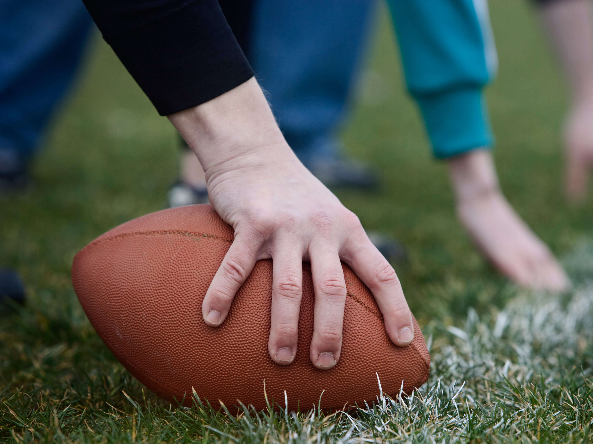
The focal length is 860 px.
Q1. How far into the scene is the dark shoe at 345,173, counting from the camera? No need to be exact.
A1. 156 centimetres

Q2. Report the point-to-point distance between the dark shoe at 345,173 and the brown leather football at 235,353. No need to be exact.
A2. 95 centimetres

Q3. Give me the longest visible dimension of the brown leather football at 235,353. No need to be exact.
A3. 28 centimetres

Q4. Estimate depth: the brown leather football at 235,353. No need to be exact.
A4. 64 centimetres

